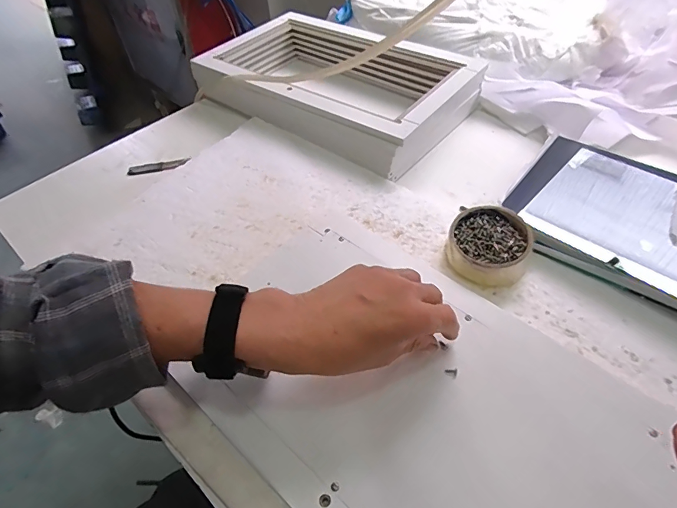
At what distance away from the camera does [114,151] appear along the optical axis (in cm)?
66.8

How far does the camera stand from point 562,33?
0.691m

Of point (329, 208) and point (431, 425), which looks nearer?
point (431, 425)

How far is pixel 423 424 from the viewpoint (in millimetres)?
349

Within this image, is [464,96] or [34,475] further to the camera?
[34,475]

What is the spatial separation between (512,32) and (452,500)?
2.300 feet

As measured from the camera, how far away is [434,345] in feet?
1.197

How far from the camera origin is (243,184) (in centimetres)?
57.6

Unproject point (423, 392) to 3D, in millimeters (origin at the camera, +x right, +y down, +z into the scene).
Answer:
(75, 120, 363)

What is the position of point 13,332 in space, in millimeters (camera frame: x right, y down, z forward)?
(-201, 48, 258)

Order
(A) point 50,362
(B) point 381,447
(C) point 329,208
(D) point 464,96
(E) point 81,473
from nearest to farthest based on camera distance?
(A) point 50,362 → (B) point 381,447 → (C) point 329,208 → (D) point 464,96 → (E) point 81,473

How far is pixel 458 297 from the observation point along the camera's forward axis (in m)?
0.426

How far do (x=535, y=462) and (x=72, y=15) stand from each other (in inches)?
99.33

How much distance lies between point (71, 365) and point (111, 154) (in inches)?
19.78

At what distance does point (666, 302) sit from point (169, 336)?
45.7 centimetres

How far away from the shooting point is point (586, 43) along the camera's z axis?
27.45 inches

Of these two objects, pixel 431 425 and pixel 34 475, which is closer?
pixel 431 425

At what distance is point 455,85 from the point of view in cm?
62.2

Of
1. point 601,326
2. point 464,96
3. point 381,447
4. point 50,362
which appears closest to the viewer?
point 50,362

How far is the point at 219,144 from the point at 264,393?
42.4cm

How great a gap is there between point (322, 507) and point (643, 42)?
2.706 ft

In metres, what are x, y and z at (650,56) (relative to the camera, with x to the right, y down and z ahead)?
(0.529, -0.335, 0.705)

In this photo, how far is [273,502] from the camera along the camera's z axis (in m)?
0.317
